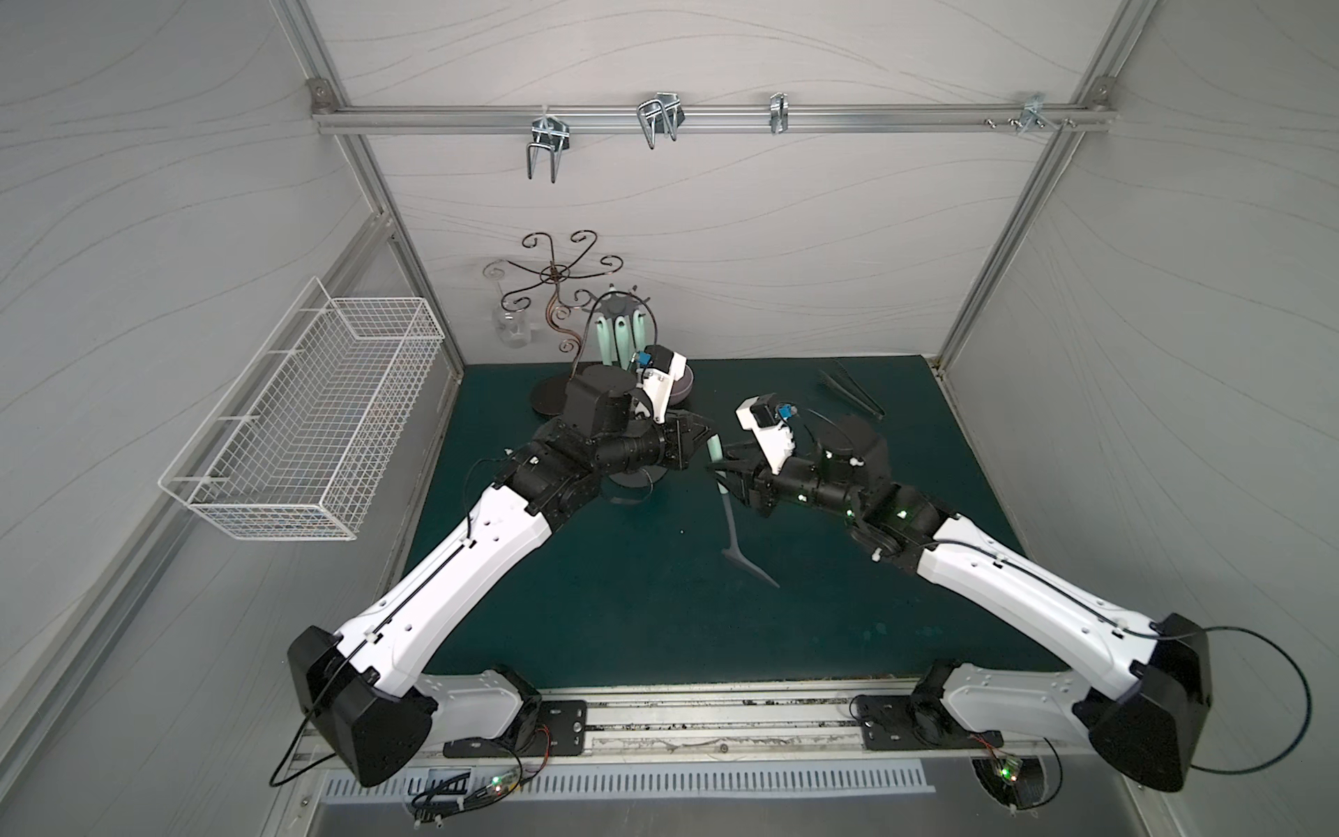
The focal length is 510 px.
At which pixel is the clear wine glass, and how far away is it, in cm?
(508, 323), 100.7 cm
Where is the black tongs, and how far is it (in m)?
(866, 403), 1.159 m
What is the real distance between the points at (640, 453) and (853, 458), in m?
0.234
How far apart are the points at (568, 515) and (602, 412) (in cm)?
11.0
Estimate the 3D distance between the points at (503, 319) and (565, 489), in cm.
62.7
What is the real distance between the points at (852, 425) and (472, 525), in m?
0.395
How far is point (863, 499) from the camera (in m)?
0.555
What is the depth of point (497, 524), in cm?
46.2
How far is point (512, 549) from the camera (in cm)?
46.9
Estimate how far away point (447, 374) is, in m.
1.234
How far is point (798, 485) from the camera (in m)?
0.609
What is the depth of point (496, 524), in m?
0.461
